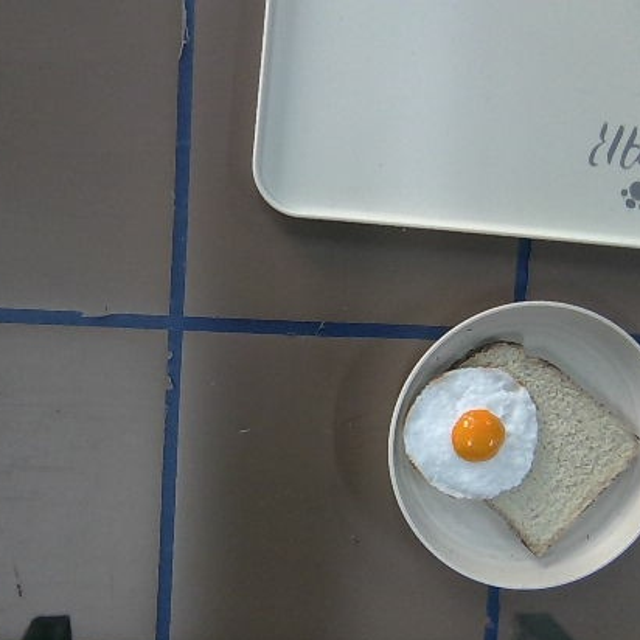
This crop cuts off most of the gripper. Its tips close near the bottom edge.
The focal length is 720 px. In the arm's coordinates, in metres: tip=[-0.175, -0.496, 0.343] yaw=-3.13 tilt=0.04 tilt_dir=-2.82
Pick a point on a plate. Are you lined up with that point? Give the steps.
Plate: pixel (629, 375)
Spot straight below the gripper: (227, 411)
Offset right in the image: about 0.278 m
Offset up in the image: about 0.024 m
Image right, in the arm's axes = (cos(yaw), sin(yaw)) = (cos(-3.13), sin(-3.13)) = (-1.000, -0.012)
Image up, in the arm's axes = (-sin(yaw), cos(yaw)) = (0.012, -1.000)
Move = offset right * image right + offset up * image up = 0.278 * (-1.000, -0.012) + 0.024 * (0.012, -1.000) = (-0.278, -0.027) m
Target = tip + move = (-0.175, -0.496) + (-0.278, -0.027) = (-0.453, -0.523) m
Length of the move = sqrt((-0.278)^2 + (-0.027)^2) = 0.279 m
Lined up (within 0.02 m)? 0.279 >= 0.02, so no
